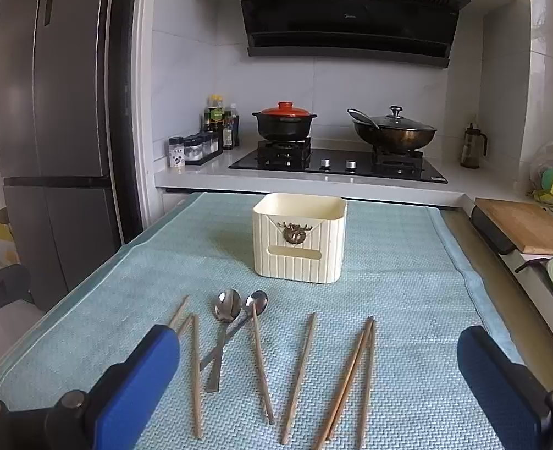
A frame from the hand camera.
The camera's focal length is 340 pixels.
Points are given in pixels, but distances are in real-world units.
distance from the point at [105, 215] to the point at [281, 79] is roughly 96.4 cm
Going straight from the point at [321, 319] to the point at [62, 316] covers 45.0 cm.
As far as I can tell, the point at [260, 99] is 152.0 cm from the camera.
The scene depth at the point at [62, 316] is 49.5 cm.
Looking through the camera, the point at [321, 319] is about 50.7 cm away.
The distance between the lens and the point at [231, 42] is 144.2 cm.
Straight-line distance, the point at [231, 42] to the point at [260, 99]: 32.6 cm.
